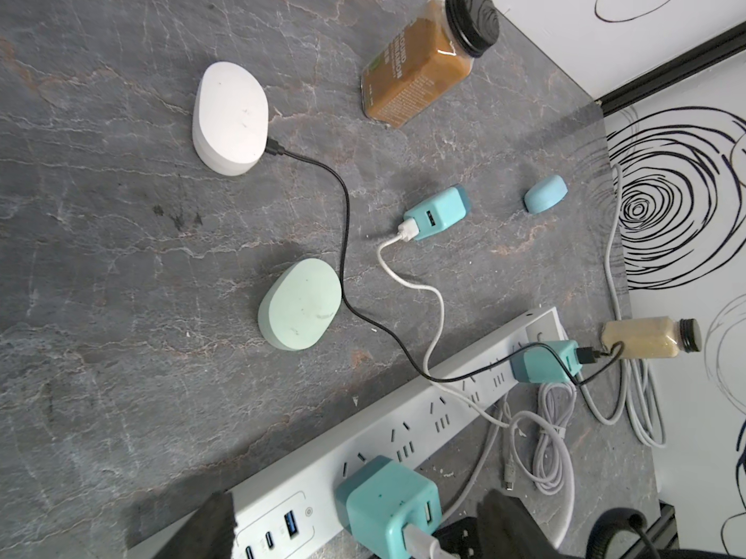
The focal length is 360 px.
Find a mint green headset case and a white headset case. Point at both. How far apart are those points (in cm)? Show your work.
Mint green headset case: at (299, 304), depth: about 21.5 cm
White headset case: at (230, 116), depth: about 20.6 cm
Gap in the image plane: about 10.9 cm
Depth gap = 21.5 - 20.6 = 0.9 cm
Straight-line distance = sqrt(gap in the image plane^2 + depth gap^2) = sqrt(10.9^2 + 0.9^2) = 10.9 cm
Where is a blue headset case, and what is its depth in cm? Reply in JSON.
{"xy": [547, 193], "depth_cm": 43.1}
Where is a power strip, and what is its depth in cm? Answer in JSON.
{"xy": [378, 434], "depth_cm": 23.2}
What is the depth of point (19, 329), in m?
0.16
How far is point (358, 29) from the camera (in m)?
0.32
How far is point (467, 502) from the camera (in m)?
0.32
